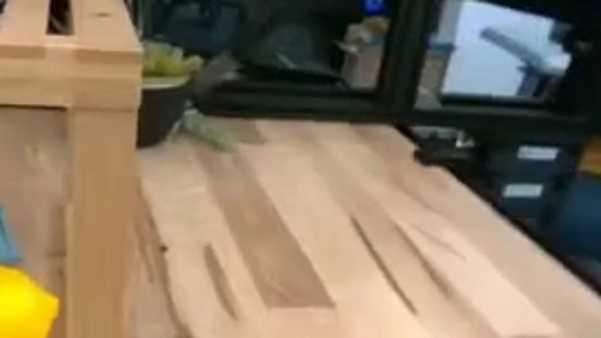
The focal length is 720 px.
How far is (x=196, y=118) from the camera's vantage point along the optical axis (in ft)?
2.259

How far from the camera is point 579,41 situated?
88.6cm

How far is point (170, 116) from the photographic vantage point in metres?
0.625

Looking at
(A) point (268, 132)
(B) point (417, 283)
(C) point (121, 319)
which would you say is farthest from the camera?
(A) point (268, 132)

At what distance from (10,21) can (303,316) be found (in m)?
0.247

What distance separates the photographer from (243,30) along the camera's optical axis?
2.408ft

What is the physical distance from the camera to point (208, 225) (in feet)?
1.651

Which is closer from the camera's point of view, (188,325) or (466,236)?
(188,325)

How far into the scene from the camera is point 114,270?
0.241 meters

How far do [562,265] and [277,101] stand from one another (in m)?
0.345

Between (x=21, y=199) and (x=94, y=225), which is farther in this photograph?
(x=21, y=199)

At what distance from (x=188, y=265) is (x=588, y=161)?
1378mm

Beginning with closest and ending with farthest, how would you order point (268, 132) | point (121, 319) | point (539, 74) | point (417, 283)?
point (121, 319) < point (417, 283) < point (268, 132) < point (539, 74)

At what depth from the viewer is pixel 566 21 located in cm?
88.2

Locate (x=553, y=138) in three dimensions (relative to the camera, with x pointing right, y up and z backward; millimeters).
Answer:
(274, 29, -867)

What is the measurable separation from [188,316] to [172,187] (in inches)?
7.15

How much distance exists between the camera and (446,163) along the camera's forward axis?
0.706 metres

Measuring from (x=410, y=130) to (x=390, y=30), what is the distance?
10.6 cm

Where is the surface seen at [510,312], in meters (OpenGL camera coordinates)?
(0.125, -0.088, -0.456)

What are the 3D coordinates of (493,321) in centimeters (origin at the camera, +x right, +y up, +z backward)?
(11.2, -9.1, -44.3)

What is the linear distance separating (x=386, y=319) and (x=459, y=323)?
4.4cm

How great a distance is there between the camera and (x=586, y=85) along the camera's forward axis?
88.3 cm

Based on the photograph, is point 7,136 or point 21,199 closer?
point 21,199
